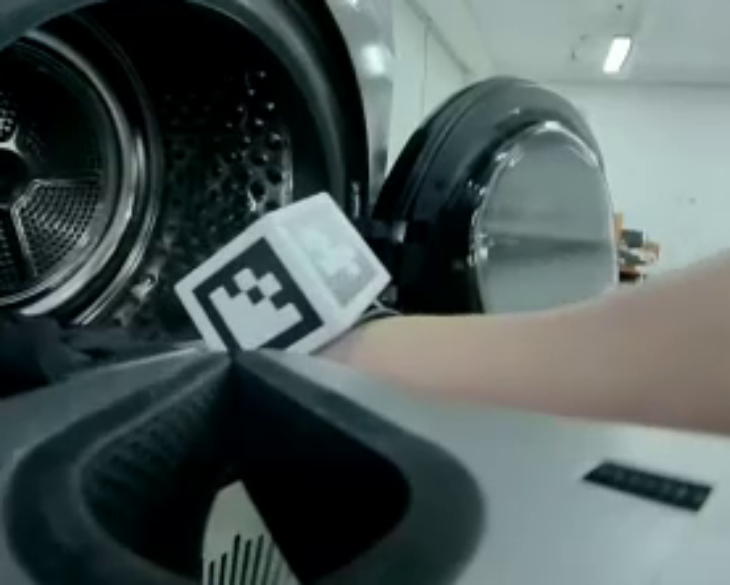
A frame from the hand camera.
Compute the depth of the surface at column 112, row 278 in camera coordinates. Looks like 61.9 cm.
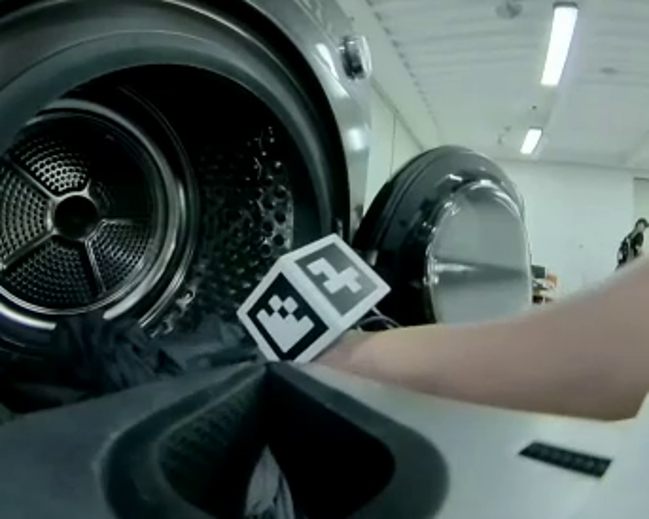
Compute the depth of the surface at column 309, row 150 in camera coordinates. Looks like 31.2 cm.
